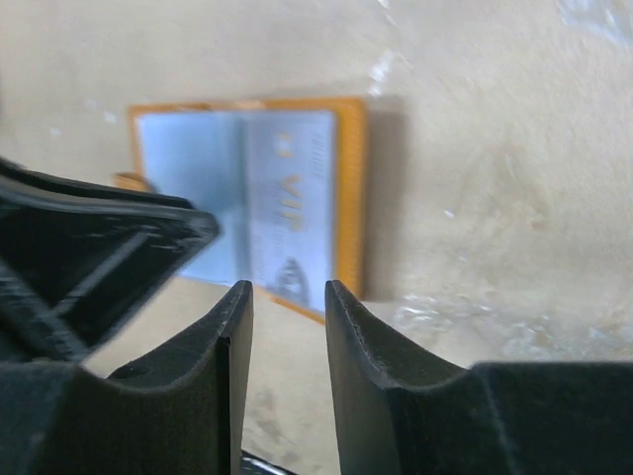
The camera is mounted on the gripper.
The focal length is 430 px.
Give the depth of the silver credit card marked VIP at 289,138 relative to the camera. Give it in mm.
Maybe 196 mm.

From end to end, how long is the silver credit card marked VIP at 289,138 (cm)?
I'd say 9.4 cm.

